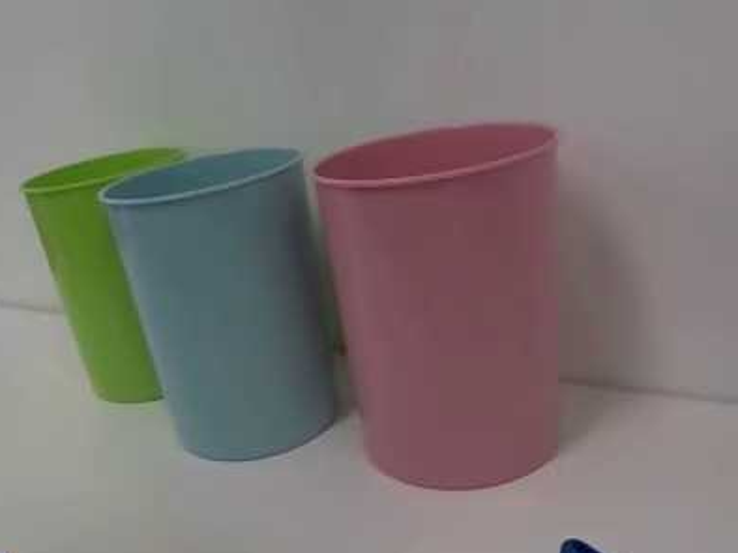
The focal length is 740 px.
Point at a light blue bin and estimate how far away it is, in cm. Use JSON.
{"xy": [223, 283], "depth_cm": 53.6}
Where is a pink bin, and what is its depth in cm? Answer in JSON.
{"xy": [446, 278], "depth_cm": 44.2}
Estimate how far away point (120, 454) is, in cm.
64.8
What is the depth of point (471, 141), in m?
0.540
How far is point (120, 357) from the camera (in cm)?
71.4
